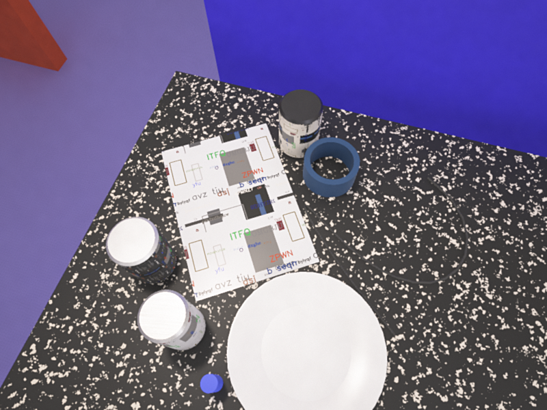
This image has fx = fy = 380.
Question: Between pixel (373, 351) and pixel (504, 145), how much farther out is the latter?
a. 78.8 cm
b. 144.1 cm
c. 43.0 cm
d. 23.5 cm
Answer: c.

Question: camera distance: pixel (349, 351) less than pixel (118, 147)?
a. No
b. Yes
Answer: b.

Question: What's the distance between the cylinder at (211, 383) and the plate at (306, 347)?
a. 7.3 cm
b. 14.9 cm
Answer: b.

